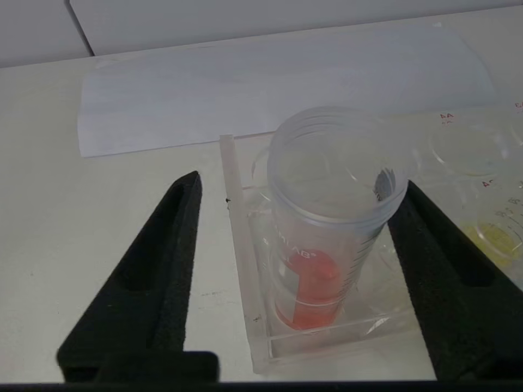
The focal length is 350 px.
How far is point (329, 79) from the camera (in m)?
0.271
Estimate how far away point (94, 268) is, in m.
0.194
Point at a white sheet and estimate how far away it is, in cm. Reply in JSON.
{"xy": [167, 98], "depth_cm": 26.1}
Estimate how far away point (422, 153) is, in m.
0.232
